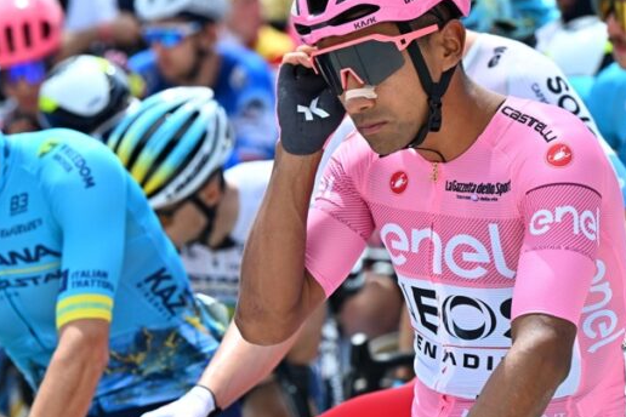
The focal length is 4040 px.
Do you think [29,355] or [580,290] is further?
[29,355]

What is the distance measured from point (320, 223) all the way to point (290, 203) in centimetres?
28

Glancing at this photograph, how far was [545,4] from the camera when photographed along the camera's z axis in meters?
13.6

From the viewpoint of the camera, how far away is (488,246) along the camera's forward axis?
26.0 feet

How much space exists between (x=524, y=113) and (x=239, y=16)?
1583cm

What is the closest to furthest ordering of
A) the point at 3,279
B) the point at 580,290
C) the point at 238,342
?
the point at 580,290 < the point at 238,342 < the point at 3,279

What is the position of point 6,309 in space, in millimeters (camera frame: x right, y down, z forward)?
(-805, 266, 10609)

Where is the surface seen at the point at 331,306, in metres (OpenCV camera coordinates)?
(0.08, 0.39, 16.26)

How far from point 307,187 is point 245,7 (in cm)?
1576

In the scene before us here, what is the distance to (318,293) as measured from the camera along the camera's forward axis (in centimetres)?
844

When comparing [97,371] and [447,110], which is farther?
[97,371]

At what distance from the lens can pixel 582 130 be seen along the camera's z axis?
312 inches

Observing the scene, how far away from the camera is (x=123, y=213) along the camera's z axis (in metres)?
10.5

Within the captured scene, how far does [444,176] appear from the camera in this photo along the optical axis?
799cm

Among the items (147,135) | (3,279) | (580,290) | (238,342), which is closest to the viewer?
(580,290)

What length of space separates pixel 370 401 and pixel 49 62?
356 inches

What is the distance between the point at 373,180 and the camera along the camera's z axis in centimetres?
829

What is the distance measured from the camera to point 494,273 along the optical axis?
7971 mm

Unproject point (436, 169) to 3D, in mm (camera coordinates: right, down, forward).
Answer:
(245, -78, 8024)

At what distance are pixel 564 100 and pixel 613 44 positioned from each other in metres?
2.65

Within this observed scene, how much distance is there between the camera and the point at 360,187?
8.34m

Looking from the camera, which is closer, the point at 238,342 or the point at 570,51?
the point at 238,342

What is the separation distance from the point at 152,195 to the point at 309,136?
5483 millimetres
